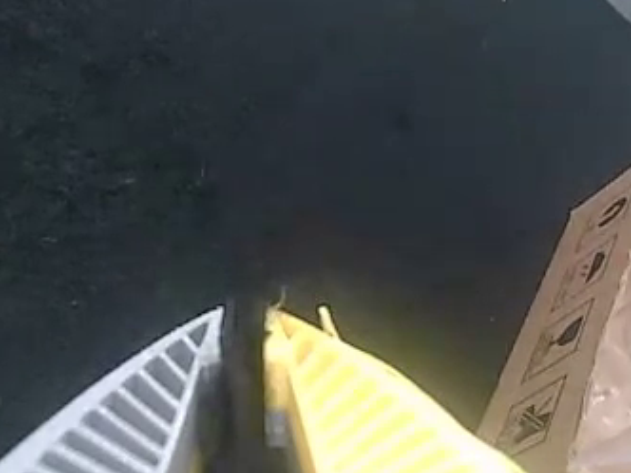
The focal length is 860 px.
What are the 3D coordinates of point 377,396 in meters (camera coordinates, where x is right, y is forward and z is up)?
(0.008, 0.117, -0.022)

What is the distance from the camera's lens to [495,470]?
3.89 inches

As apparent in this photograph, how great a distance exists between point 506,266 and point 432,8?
117 mm

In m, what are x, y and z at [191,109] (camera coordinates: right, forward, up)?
(-0.037, 0.253, 0.037)

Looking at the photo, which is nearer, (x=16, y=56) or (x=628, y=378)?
(x=16, y=56)

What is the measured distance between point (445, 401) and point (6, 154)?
0.136 m

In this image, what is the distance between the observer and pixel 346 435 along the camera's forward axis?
0.111 metres

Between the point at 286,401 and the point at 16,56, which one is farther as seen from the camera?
the point at 16,56

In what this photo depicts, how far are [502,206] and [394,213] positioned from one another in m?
0.051

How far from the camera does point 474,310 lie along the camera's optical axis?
0.891ft

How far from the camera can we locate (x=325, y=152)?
27.3 centimetres

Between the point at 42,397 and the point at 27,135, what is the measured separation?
69 millimetres

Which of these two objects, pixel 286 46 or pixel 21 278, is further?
pixel 286 46

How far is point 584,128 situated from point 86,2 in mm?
210

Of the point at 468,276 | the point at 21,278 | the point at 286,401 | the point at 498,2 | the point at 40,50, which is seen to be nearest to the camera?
the point at 286,401

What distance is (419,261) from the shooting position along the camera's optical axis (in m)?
0.270

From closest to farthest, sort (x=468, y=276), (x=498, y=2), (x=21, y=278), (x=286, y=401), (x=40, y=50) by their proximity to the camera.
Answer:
(x=286, y=401) → (x=21, y=278) → (x=40, y=50) → (x=468, y=276) → (x=498, y=2)

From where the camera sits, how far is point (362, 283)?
254mm

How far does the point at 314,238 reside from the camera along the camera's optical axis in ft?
0.831

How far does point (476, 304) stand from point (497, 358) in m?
0.018

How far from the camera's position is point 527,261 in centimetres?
29.7

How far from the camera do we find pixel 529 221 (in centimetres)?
30.8

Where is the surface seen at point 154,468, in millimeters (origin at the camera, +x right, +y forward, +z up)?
(-19, 103, -27)
